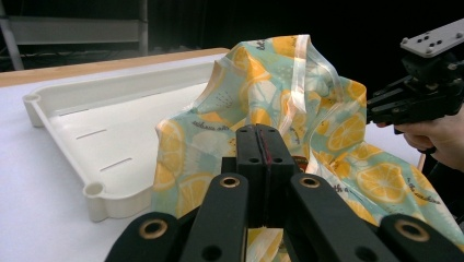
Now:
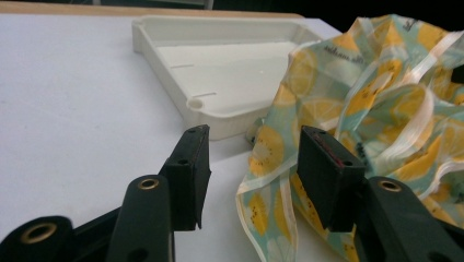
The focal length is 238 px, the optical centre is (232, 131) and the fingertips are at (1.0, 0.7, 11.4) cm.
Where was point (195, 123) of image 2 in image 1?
[98, 208]
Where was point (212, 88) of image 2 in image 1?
[127, 154]
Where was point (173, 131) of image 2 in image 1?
[78, 218]
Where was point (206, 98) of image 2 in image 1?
[117, 169]
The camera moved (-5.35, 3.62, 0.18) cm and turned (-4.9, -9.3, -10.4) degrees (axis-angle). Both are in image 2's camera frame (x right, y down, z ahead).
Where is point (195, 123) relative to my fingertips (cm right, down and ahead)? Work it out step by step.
Match in image 1: (98, 208)
Lens distortion: small
With the camera's turn undone = (98, 208) rotated by (4.9, 9.3, 10.4) degrees = (138, 162)
Shift in x = 138 - 195 = -57 px
Pixels from centre = 138 - 232 = -94 px
Depth = (focal length * move right - pixels from centre * move ahead) / shift = (238 * (-5.35) - (-94) * 0.18) / (-57) = (-1273.3 - (-16.92)) / (-57) = -1256.38 / (-57) = 22.0 cm
Right of the camera = (x - centre x) * depth / focal length = (195 - 232) * 22.0 / 238 = -3.4 cm
Down from the camera = (y - centre y) * depth / focal length = (123 - 131) * 22.0 / 238 = -0.7 cm
Offset = (right, down, depth) - fingertips = (-3.4, -0.7, 22.0) - (1.0, 0.7, 11.4) = (-4.4, -1.4, 10.6) cm
If I closed now, would that point be between the fingertips? no
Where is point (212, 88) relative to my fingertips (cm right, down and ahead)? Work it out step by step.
Match in image 1: (127, 154)
Lens distortion: small
With the camera's turn undone = (127, 154) rotated by (4.9, 9.3, 10.4) degrees = (170, 118)
Shift in x = 170 - 212 = -42 px
Pixels from centre = 170 - 232 = -62 px
Depth = (focal length * move right - pixels from centre * move ahead) / shift = (238 * (-5.35) - (-62) * 0.18) / (-42) = (-1273.3 - (-11.16)) / (-42) = -1262.14 / (-42) = 30.1 cm
Right of the camera = (x - centre x) * depth / focal length = (212 - 232) * 30.1 / 238 = -2.5 cm
Down from the camera = (y - centre y) * depth / focal length = (88 - 131) * 30.1 / 238 = -5.4 cm
Offset = (right, down, depth) - fingertips = (-2.5, -5.4, 30.1) - (1.0, 0.7, 11.4) = (-3.5, -6.1, 18.7) cm
If I closed now, would that point be between the fingertips? no
